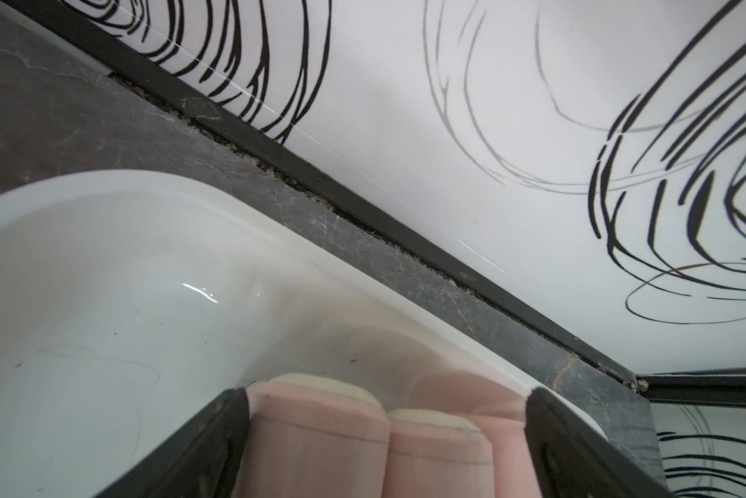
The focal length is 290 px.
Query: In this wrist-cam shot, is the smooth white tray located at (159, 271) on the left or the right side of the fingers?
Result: left
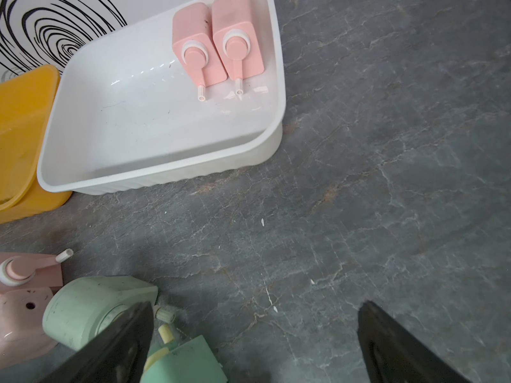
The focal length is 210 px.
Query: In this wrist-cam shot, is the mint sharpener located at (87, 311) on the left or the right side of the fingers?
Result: left
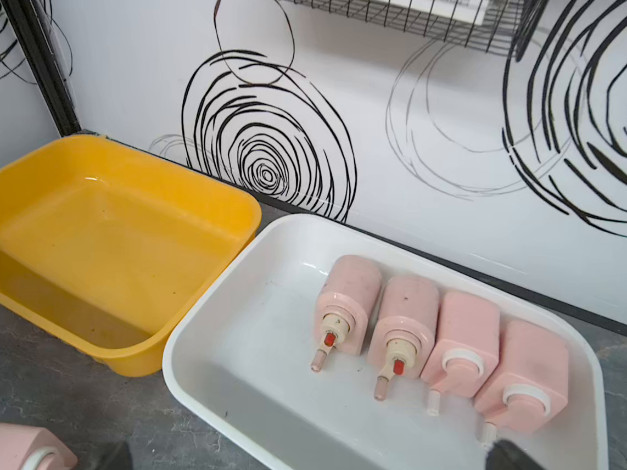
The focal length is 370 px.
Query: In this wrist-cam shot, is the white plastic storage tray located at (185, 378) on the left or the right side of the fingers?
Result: left
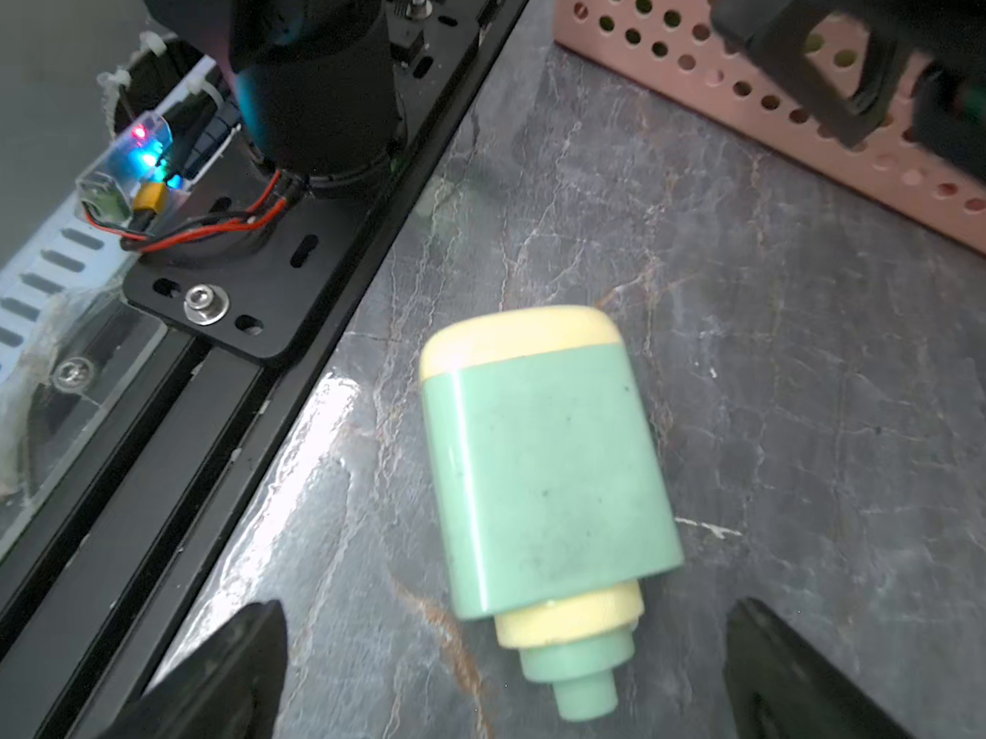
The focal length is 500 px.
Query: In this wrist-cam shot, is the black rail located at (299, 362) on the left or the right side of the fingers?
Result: left
